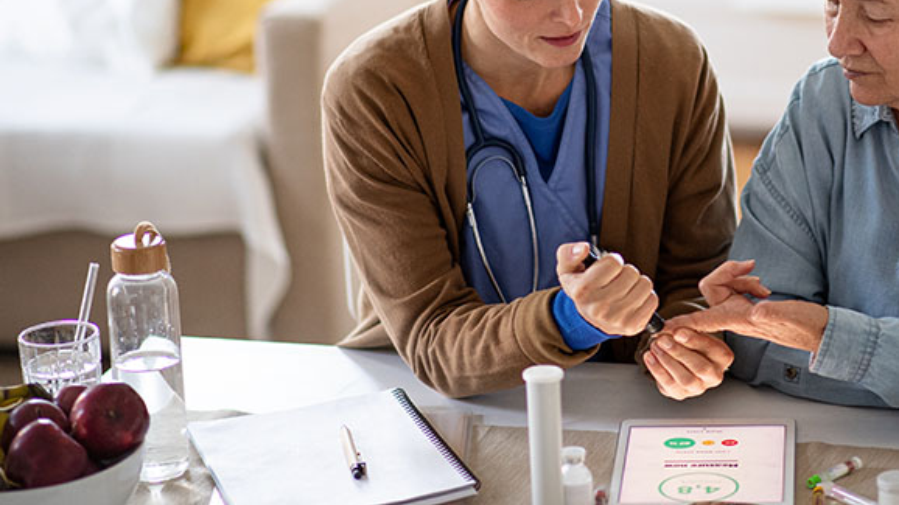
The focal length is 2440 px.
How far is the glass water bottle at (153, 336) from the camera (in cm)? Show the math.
Opposite edges: (138, 223), (156, 484)
Actual size across the line of sight ≈ 24.6 cm
Size in pixels = √((156 − 138)² + (484 − 223)²) = 262 px
Distance = focal length × actual size ÷ size in pixels = 2440 × 24.6 ÷ 262 = 229.1 cm
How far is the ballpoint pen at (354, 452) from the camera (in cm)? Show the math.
Opposite edges: (347, 425), (360, 480)
Actual size across the line of sight ≈ 5.2 cm
Size in pixels = √((360 − 347)² + (480 − 425)²) = 57 px
Distance = focal length × actual size ÷ size in pixels = 2440 × 5.2 ÷ 57 = 222.6 cm
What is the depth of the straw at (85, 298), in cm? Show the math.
Opposite edges: (95, 261), (78, 343)
Actual size across the line of sight ≈ 7.7 cm
Size in pixels = √((95 − 78)² + (343 − 261)²) = 84 px
Distance = focal length × actual size ÷ size in pixels = 2440 × 7.7 ÷ 84 = 223.7 cm
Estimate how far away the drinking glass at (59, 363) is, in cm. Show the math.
Opposite edges: (19, 358), (102, 358)
Actual size across the line of sight ≈ 7.7 cm
Size in pixels = 102 − 19 = 83 px
Distance = focal length × actual size ÷ size in pixels = 2440 × 7.7 ÷ 83 = 226.4 cm
